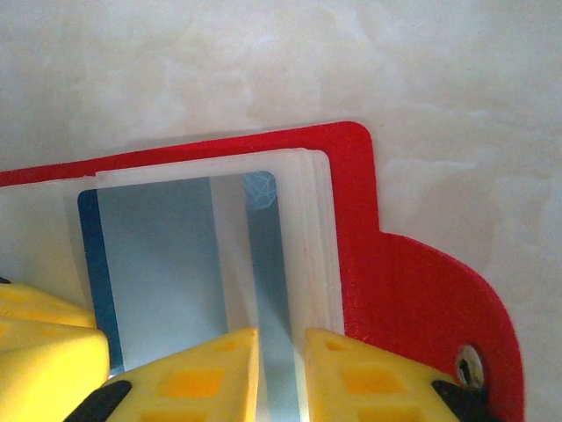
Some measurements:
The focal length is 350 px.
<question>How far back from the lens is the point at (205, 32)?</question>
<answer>0.097 m</answer>
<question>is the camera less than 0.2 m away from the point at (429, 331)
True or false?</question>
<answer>True</answer>
